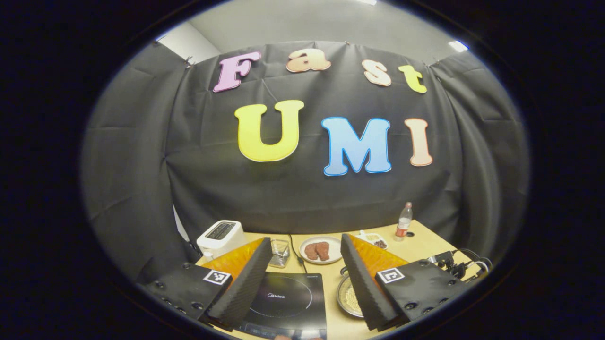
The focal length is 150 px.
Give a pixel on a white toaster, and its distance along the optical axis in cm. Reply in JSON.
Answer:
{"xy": [220, 237], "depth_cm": 48.0}

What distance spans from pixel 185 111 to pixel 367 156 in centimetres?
113.3

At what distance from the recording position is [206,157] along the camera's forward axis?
69.8 centimetres

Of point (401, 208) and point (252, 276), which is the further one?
point (401, 208)

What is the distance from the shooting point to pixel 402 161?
2.289ft

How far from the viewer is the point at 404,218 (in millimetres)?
563

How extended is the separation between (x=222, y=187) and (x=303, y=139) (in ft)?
1.675

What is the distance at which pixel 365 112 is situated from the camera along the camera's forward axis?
67.5 cm

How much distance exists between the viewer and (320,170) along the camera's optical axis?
715 millimetres

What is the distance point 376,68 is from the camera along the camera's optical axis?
634 mm

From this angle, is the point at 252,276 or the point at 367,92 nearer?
the point at 252,276

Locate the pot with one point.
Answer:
(348,295)

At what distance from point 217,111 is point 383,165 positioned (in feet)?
3.149

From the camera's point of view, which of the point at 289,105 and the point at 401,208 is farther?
the point at 401,208

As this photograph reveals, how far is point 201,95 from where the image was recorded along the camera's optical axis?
2.173 feet

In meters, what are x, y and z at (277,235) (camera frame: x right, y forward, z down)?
(-0.141, 0.768, 0.400)

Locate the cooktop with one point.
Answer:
(288,299)

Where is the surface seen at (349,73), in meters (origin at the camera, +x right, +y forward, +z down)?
(0.267, 0.648, -0.641)

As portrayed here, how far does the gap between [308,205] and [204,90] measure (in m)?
1.016

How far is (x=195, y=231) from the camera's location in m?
0.788
